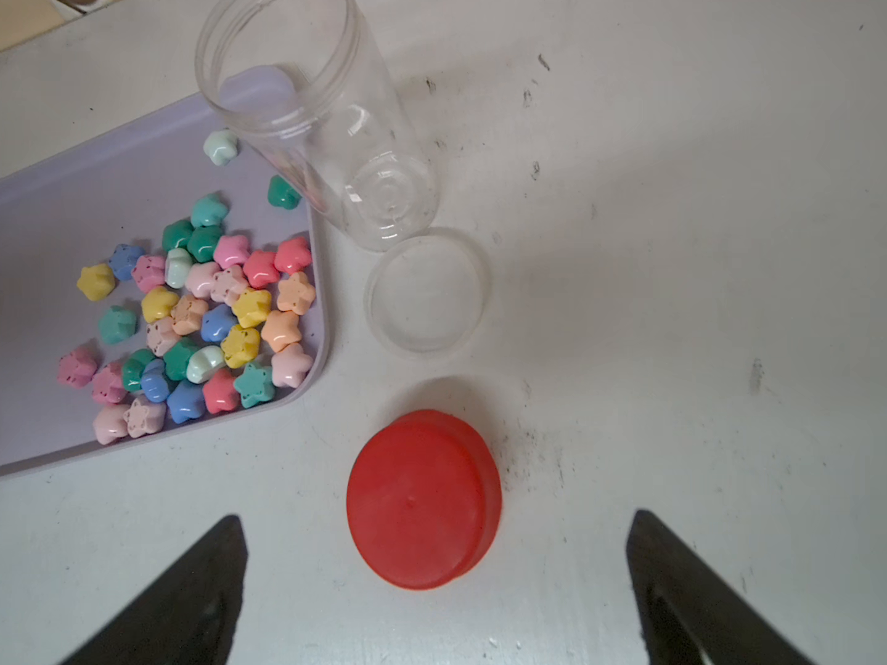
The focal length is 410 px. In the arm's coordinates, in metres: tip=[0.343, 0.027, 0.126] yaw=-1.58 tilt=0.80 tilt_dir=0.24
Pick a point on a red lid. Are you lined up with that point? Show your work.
Red lid: pixel (422, 500)
Going straight down, the gripper lands at: (478, 496)
Gap right in the image ≈ -0.025 m
Gap up in the image ≈ -0.002 m
Image right, in the arm's axes = (cos(yaw), sin(yaw)) = (cos(-1.58), sin(-1.58)) = (-0.009, -1.000)
Image up, in the arm's axes = (-sin(yaw), cos(yaw)) = (1.000, -0.009)
Move = gap right × image right + gap up × image up = -0.025 × (-0.009, -1.000) + (-0.002) × (1.000, -0.009) = (-0.002, 0.025) m
New position = tip + move = (0.343, 0.027) + (-0.002, 0.025) = (0.341, 0.052) m
Length of the move = √((-0.002)² + 0.025²) = 0.025 m
Lined up (within 0.02 m)? 0.025 ≥ 0.02, so no
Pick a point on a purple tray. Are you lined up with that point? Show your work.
Purple tray: pixel (16, 277)
Going straight down, the gripper lands at: (478, 496)
Gap right in the image ≈ -0.361 m
Gap up in the image ≈ 0.131 m
Image right, in the arm's axes = (cos(yaw), sin(yaw)) = (cos(-1.58), sin(-1.58)) = (-0.009, -1.000)
Image up, in the arm's axes = (-sin(yaw), cos(yaw)) = (1.000, -0.009)
Move = gap right × image right + gap up × image up = -0.361 × (-0.009, -1.000) + 0.131 × (1.000, -0.009) = (0.134, 0.360) m
New position = tip + move = (0.343, 0.027) + (0.134, 0.360) = (0.477, 0.387) m
Length of the move = √(0.134² + 0.360²) = 0.384 m
Lined up (within 0.02 m)? 0.384 ≥ 0.02, so no
